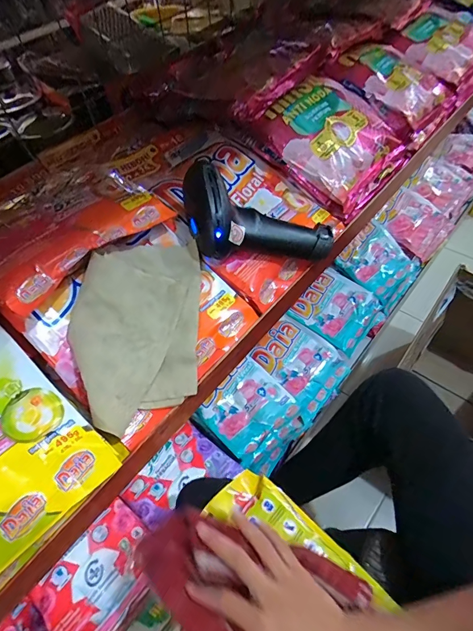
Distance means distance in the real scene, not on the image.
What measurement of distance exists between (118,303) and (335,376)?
52.6 centimetres

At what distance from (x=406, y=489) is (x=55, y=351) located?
554 mm

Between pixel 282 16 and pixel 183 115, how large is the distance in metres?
0.381

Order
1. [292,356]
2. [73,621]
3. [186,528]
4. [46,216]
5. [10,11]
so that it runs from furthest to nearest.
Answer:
1. [10,11]
2. [292,356]
3. [73,621]
4. [186,528]
5. [46,216]

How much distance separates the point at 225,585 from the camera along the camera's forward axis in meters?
0.361

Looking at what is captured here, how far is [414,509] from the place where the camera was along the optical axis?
577 mm

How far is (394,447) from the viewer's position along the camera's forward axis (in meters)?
0.620

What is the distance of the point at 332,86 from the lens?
516 mm

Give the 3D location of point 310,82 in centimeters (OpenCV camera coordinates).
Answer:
(10.0, -31.4, 50.8)

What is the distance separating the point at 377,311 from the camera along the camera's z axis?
2.663 ft

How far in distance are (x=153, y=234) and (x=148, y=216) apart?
2.6cm

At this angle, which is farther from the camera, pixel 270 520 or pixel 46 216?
pixel 270 520

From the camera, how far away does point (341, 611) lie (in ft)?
1.150

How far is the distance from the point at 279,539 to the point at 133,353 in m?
0.248

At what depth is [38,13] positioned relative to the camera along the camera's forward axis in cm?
137.9

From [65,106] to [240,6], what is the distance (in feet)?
1.663

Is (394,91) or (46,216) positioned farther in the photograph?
(394,91)

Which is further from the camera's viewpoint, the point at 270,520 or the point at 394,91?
the point at 394,91

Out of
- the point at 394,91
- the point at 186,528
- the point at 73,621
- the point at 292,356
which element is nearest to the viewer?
the point at 186,528

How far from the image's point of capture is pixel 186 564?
0.391 meters

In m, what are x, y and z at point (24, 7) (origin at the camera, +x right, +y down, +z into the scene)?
(-0.759, -1.106, 1.352)

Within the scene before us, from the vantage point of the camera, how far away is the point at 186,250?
394mm

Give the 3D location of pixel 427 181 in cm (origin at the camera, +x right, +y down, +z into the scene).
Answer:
(49.9, -34.9, 98.4)
